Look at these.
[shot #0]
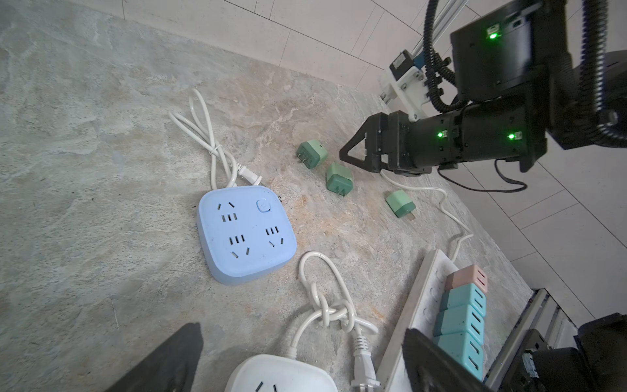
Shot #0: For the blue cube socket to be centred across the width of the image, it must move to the left.
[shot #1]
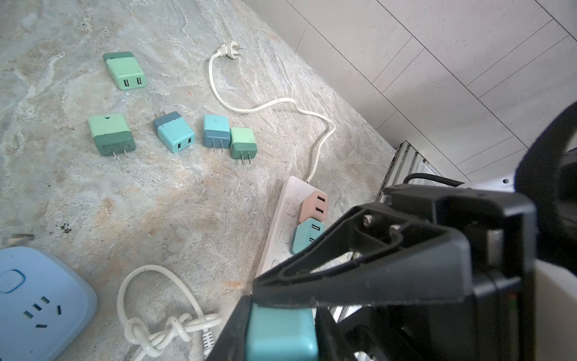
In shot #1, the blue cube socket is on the left.
